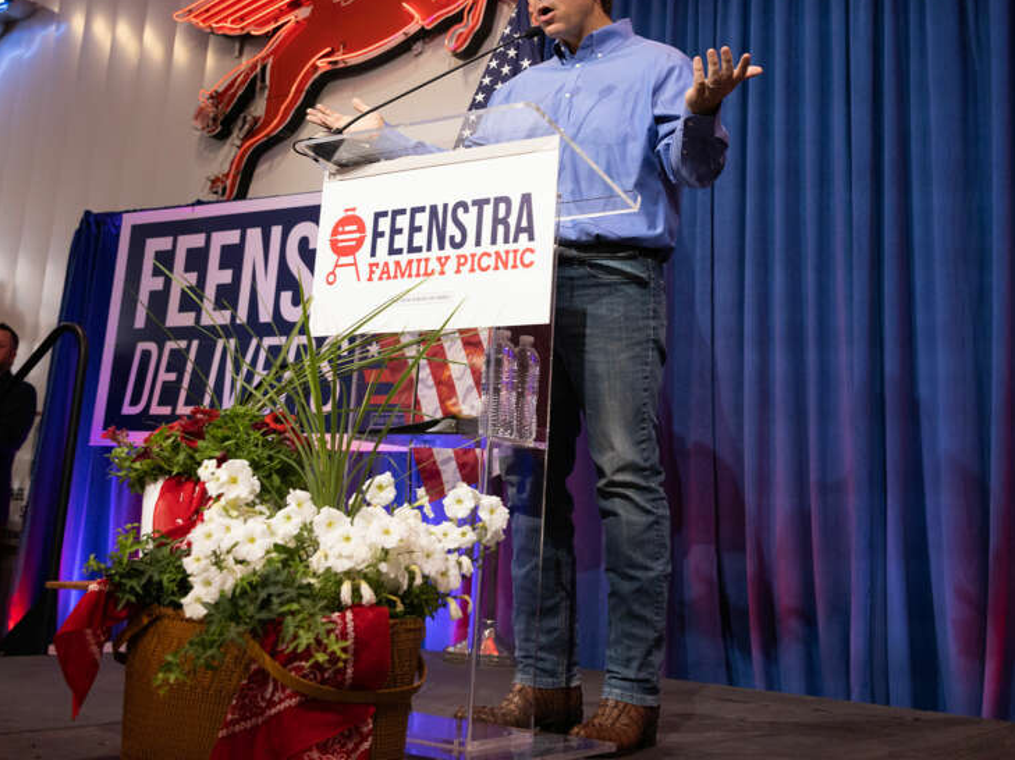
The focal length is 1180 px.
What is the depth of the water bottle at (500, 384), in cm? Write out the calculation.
Endpoints: (501, 328), (499, 439)
True span ≈ 16.6 cm
Span in pixels = √((501 − 499)² + (439 − 328)²) = 111 px
Depth = focal length × true span / span in pixels = 1180 × 16.6 / 111 = 176.5 cm
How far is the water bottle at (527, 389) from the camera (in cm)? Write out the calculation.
Endpoints: (529, 334), (527, 443)
True span ≈ 16.7 cm
Span in pixels = √((529 − 527)² + (443 − 334)²) = 109 px
Depth = focal length × true span / span in pixels = 1180 × 16.7 / 109 = 180.8 cm
